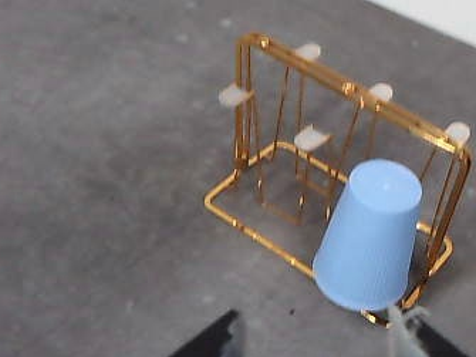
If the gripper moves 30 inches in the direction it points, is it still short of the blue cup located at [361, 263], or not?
No.
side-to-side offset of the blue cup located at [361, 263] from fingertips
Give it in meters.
0.025 meters right.
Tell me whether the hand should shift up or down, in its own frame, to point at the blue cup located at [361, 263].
Down.
